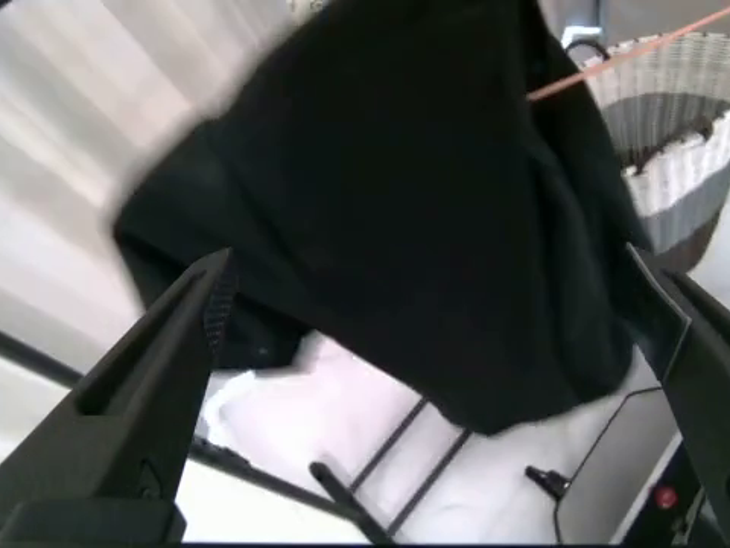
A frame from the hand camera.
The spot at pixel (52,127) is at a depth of 1010 mm.
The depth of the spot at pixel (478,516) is 1062 mm.
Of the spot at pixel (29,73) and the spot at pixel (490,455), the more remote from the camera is the spot at pixel (490,455).
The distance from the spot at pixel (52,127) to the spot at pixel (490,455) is 1173 mm.
